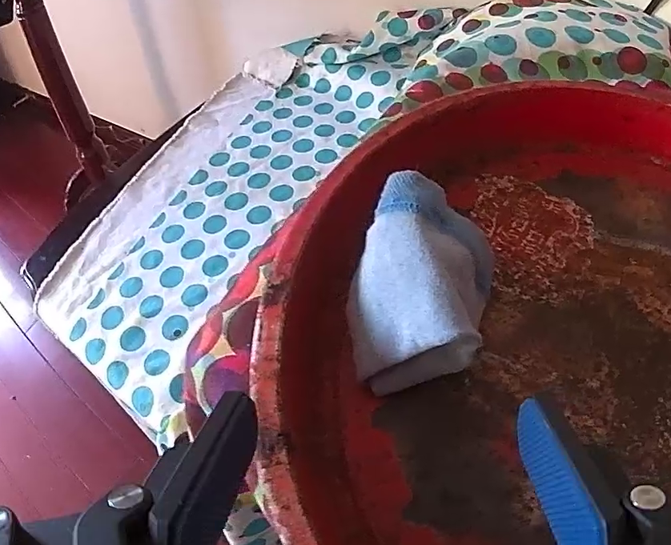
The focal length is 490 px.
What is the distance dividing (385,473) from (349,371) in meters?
0.043

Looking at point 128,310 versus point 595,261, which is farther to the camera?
point 128,310

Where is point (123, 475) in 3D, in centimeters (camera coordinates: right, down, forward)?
(-38.3, 35.7, 76.4)

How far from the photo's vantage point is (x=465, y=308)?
6.42 inches

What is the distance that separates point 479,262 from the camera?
0.605 ft

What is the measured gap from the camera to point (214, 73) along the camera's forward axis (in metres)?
0.852

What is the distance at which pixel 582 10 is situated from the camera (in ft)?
1.137

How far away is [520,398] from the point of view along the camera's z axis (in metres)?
0.177

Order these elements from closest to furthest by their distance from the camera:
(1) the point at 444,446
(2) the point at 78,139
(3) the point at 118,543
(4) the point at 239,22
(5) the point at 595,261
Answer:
1. (3) the point at 118,543
2. (1) the point at 444,446
3. (5) the point at 595,261
4. (4) the point at 239,22
5. (2) the point at 78,139

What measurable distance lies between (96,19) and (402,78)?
34.22 inches

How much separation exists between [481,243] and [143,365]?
296 millimetres

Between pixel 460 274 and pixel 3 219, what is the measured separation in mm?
1524

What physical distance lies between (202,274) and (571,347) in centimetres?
32.6

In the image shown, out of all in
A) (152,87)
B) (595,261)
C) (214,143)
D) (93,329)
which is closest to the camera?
(595,261)

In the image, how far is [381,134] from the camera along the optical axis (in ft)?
0.728

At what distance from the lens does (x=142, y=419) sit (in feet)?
1.172

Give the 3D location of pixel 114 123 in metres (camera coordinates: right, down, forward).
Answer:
(-0.645, -0.422, 1.275)

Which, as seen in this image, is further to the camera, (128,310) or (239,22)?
(239,22)

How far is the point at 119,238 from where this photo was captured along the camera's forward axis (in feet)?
1.534

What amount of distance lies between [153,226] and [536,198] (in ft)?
1.219

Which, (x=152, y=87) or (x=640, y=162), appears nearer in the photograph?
(x=640, y=162)

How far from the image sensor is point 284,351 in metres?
0.159

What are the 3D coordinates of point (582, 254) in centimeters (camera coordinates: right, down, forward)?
(11.9, -0.9, 21.7)
